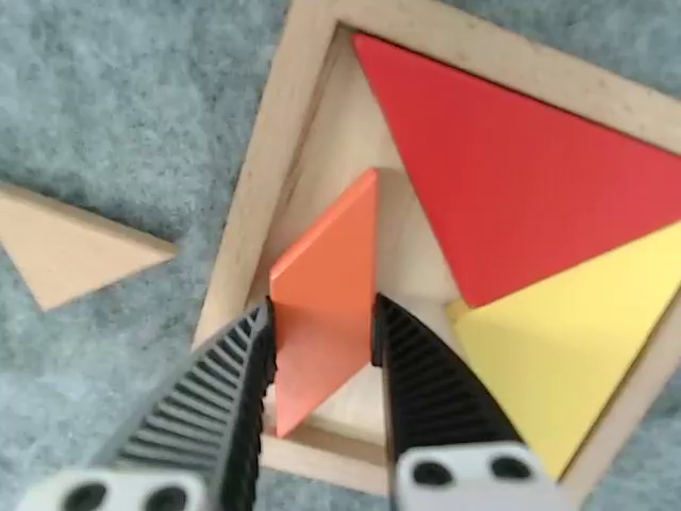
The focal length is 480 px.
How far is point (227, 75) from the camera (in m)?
0.11
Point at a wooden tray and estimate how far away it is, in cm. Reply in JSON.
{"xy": [320, 132], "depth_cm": 11.4}
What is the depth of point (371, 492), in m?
0.14
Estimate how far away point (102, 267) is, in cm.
11.6
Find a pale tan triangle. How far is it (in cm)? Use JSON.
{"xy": [67, 250], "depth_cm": 11.4}
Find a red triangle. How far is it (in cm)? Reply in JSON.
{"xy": [530, 188], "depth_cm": 11.3}
